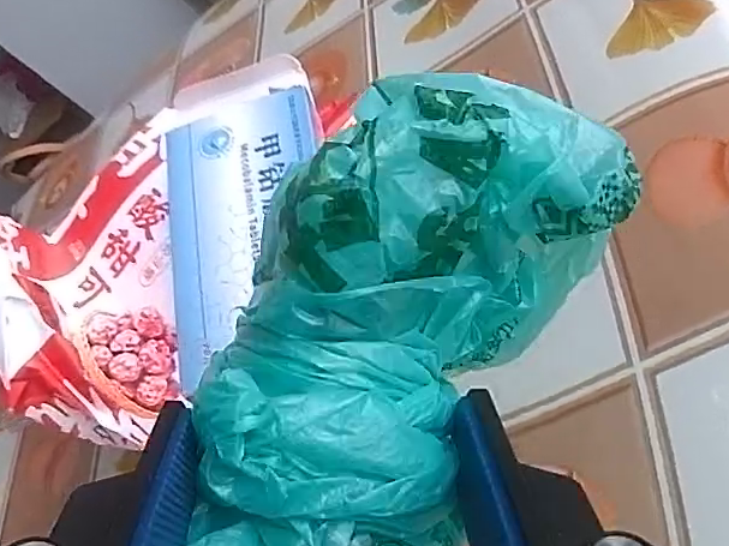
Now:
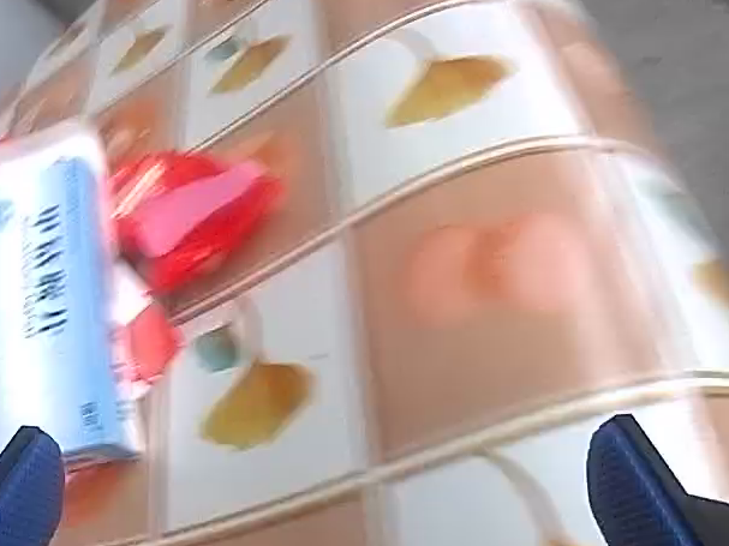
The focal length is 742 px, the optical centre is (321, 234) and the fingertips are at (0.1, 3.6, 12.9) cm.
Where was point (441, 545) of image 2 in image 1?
[715, 424]
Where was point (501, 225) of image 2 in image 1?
out of view
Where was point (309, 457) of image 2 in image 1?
[568, 359]
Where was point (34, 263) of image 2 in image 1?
[257, 188]
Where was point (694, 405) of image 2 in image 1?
out of view
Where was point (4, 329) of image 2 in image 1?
[228, 252]
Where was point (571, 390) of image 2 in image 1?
out of view
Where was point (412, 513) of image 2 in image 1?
[680, 397]
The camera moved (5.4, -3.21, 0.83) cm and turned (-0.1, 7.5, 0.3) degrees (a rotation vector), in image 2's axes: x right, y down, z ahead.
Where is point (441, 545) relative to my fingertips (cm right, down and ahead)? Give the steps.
Match in image 1: (715, 424)
Lens distortion: too large to triangulate
Depth by eye ≈ 18.8 cm
Right of the camera ≈ 3.3 cm
Down from the camera ≈ 8.5 cm
From the fingertips = (right, down, depth) − fingertips = (3.3, 8.5, 18.8) − (0.1, 3.6, 12.9) = (3.2, 4.9, 5.9) cm
Between the fingers? no
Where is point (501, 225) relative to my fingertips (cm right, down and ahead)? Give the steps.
Match in image 1: out of view, so can't triangulate
Depth by eye ≈ 23.7 cm
Right of the camera ≈ 5.9 cm
Down from the camera ≈ -0.3 cm
From the fingertips = (right, down, depth) − fingertips = (5.9, -0.3, 23.7) − (0.1, 3.6, 12.9) = (5.8, -3.9, 10.8) cm
Between the fingers? no
